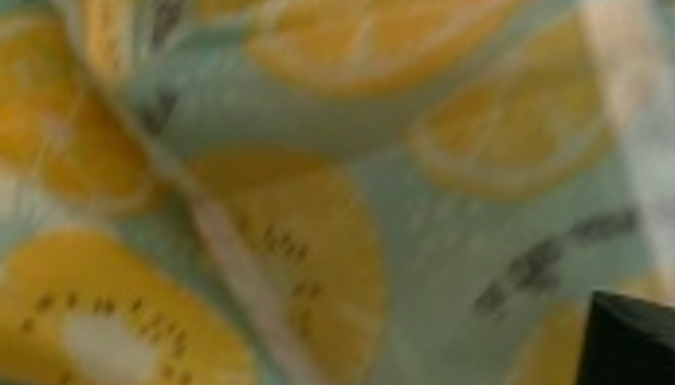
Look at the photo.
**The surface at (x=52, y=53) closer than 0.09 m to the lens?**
No

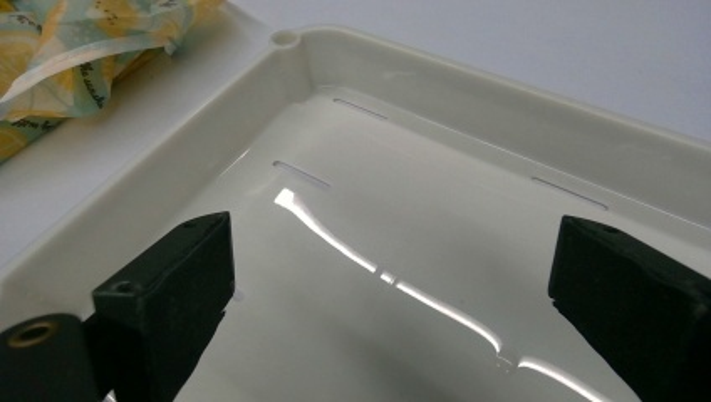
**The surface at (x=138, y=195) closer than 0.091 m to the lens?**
No

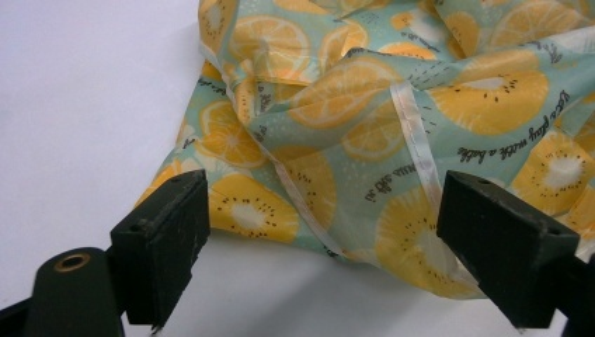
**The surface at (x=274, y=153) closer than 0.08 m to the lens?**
No

